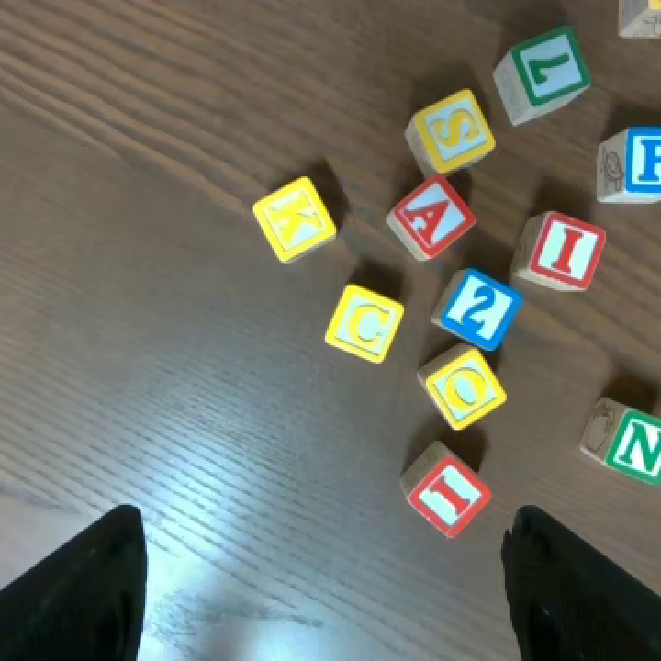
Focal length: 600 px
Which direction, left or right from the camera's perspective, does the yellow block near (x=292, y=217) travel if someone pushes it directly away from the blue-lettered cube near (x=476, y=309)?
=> Left
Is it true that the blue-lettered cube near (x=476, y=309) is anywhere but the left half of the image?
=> Yes
